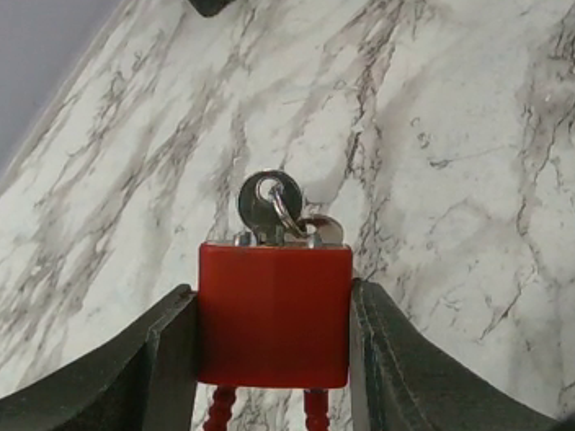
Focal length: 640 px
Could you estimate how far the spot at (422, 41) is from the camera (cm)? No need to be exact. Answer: 37
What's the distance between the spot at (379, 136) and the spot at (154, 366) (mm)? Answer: 271
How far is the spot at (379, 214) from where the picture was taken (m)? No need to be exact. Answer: 0.32
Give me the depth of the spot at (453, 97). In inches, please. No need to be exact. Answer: 13
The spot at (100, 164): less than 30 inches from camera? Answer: yes
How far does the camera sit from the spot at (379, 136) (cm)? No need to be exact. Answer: 35
